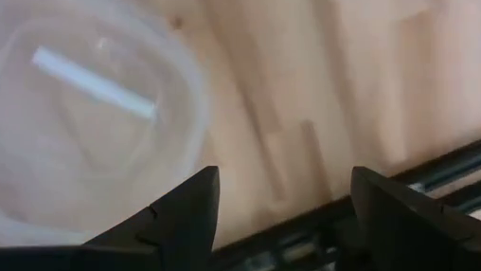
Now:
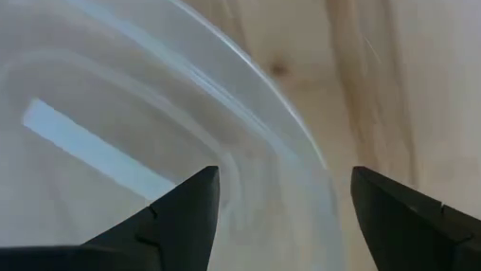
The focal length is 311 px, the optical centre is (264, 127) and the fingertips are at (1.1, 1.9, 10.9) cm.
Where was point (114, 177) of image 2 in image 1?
[102, 98]
